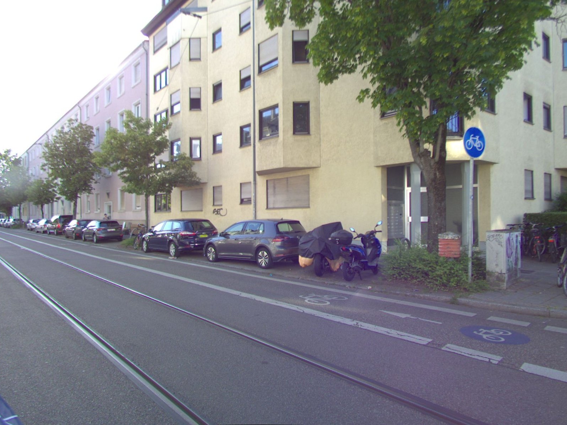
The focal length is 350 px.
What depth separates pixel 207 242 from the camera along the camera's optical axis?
12404mm

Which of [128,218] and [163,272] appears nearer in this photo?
[163,272]

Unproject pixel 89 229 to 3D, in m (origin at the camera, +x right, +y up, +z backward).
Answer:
(-12.78, -1.10, -22.58)

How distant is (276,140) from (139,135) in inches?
306

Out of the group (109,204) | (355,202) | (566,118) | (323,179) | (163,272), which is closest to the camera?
(163,272)

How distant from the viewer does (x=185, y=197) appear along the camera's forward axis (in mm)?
21077

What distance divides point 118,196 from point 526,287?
29177mm

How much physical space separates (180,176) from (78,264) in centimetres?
715

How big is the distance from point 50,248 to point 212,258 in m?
11.7

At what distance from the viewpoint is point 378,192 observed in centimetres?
1183

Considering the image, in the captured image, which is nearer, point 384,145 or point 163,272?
point 163,272

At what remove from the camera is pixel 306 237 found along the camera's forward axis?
8.97m

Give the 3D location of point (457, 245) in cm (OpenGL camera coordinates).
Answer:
(330, -61, -695)

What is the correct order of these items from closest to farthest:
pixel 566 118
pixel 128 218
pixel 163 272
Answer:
pixel 163 272, pixel 566 118, pixel 128 218

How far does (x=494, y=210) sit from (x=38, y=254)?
701 inches

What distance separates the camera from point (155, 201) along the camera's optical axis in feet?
79.6

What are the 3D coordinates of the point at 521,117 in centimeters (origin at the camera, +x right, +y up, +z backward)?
(832, 324, -1294)

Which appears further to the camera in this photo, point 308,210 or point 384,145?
point 308,210

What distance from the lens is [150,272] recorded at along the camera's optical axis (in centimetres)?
970

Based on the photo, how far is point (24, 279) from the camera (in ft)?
28.8

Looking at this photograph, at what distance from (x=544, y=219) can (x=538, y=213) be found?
23.6 inches

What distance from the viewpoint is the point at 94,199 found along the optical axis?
111ft

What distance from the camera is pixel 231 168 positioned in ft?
57.7
